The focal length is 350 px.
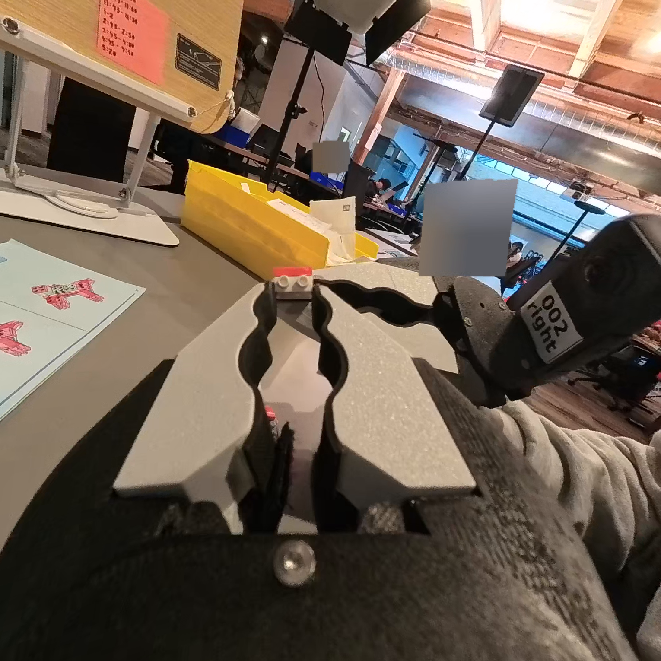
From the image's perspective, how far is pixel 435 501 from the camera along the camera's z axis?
6.5 centimetres

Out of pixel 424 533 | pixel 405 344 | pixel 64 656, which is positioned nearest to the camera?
pixel 64 656

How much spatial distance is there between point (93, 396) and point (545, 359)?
269 millimetres

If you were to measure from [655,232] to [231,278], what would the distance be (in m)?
0.410

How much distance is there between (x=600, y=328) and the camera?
180 mm

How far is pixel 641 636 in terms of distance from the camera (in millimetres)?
230

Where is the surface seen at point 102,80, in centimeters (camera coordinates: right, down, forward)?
(-25.2, -27.3, 35.5)

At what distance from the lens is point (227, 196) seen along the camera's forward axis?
0.504 meters

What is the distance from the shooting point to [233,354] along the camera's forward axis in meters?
0.093

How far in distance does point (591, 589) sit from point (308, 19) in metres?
1.141

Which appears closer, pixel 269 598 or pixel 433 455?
pixel 269 598

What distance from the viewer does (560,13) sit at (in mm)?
4249

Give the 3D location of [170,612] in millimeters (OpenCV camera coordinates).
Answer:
(-21, 37, 44)

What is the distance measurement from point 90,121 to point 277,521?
3.070 meters

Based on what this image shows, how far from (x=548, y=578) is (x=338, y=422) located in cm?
4.1

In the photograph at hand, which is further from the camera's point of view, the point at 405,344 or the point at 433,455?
the point at 405,344

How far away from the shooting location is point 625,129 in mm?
4731

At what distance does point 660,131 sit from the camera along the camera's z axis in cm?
465.0

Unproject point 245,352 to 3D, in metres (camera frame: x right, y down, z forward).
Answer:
(-0.025, 0.006, 0.095)

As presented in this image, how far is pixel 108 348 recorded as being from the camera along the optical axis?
0.239m

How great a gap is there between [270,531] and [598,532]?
0.888 feet

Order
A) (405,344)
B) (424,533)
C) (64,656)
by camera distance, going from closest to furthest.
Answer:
(64,656)
(424,533)
(405,344)

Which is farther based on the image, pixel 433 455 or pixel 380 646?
pixel 433 455
